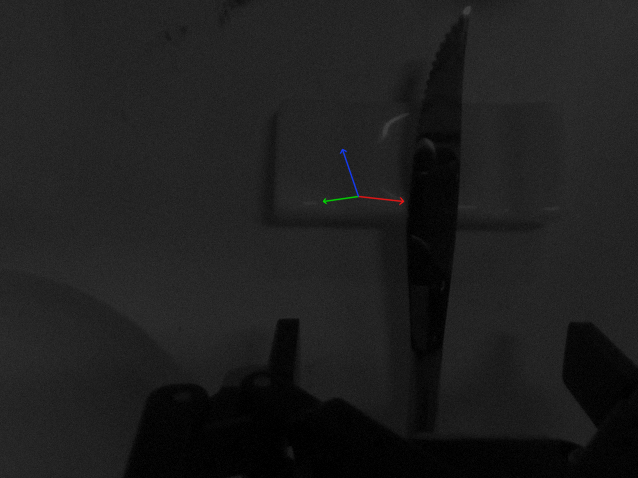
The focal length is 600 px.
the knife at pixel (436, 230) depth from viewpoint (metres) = 0.203
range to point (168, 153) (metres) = 0.215
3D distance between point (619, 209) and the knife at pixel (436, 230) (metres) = 0.071
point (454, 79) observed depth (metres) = 0.205
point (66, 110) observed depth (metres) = 0.215
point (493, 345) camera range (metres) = 0.217
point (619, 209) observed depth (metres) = 0.219
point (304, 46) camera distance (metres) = 0.217
